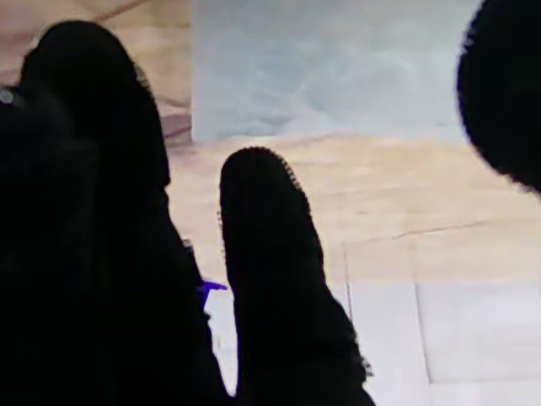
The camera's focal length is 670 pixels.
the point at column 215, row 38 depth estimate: 12.4 cm.
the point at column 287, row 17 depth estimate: 11.8 cm.
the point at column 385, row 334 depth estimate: 49.3 cm.
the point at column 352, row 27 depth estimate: 12.3 cm.
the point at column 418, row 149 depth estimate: 19.7 cm.
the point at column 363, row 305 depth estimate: 49.3 cm.
